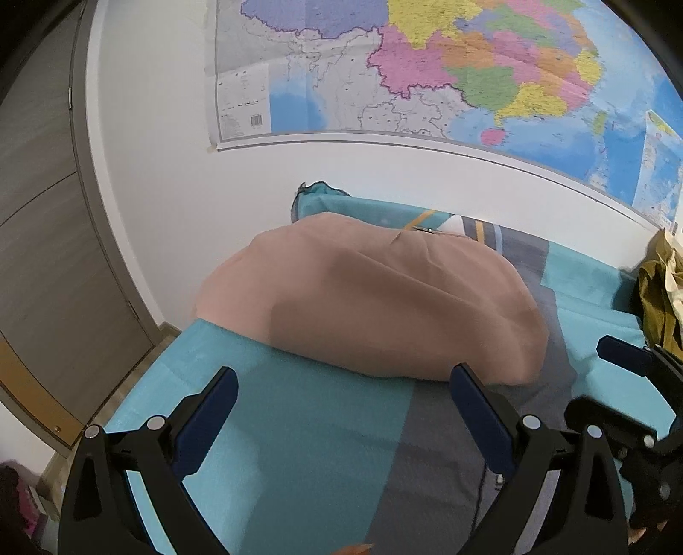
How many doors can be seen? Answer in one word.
One
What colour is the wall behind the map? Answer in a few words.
It is white.
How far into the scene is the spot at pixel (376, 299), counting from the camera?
Approx. 0.237m
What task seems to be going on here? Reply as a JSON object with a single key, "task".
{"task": "handling or folding a piece of cloth"}
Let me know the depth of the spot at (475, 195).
Approx. 0.330m
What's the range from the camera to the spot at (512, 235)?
Approx. 0.327m
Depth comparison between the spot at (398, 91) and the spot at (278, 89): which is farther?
The spot at (278, 89)
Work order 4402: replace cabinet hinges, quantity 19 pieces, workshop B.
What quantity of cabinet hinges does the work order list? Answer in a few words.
19 pieces
